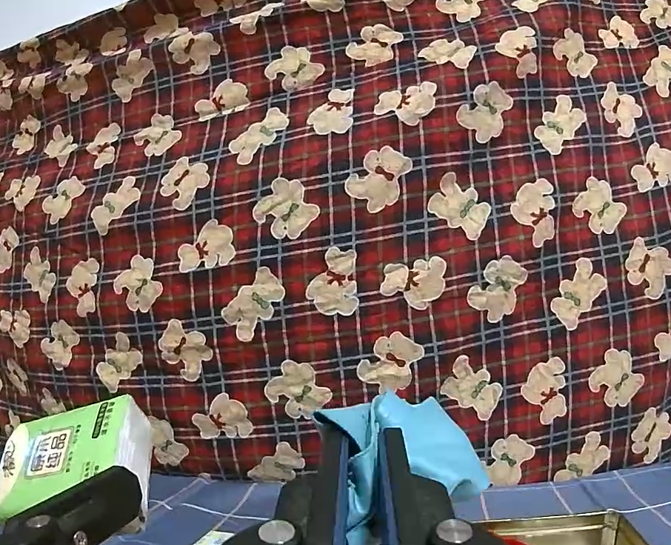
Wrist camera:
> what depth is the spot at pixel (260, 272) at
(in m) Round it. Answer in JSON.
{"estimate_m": 0.52}
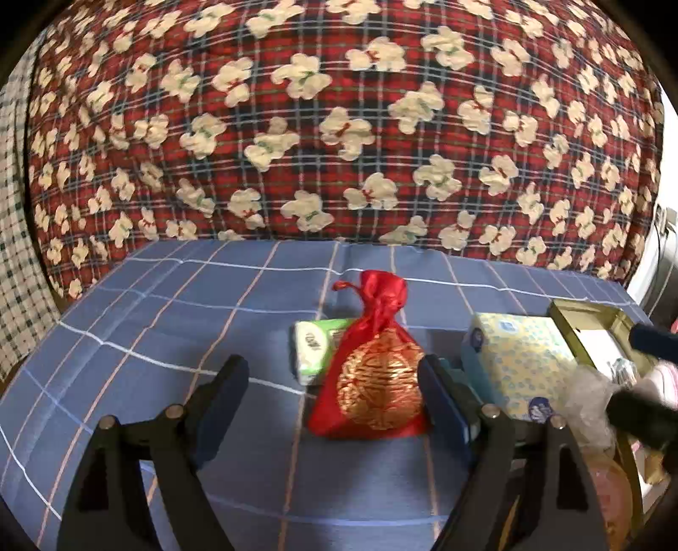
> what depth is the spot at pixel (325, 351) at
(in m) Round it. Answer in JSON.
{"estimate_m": 0.19}
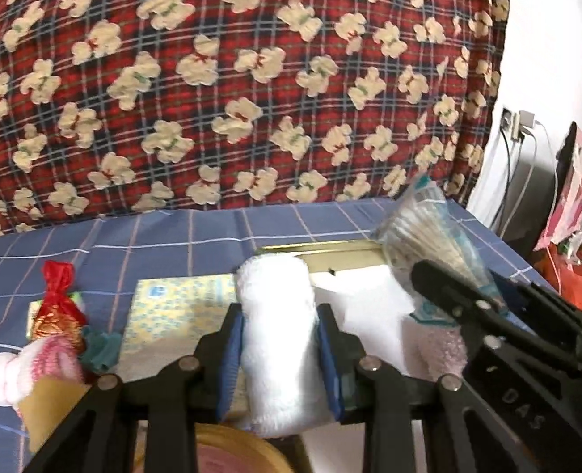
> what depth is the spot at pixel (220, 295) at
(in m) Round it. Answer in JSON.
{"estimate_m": 0.22}
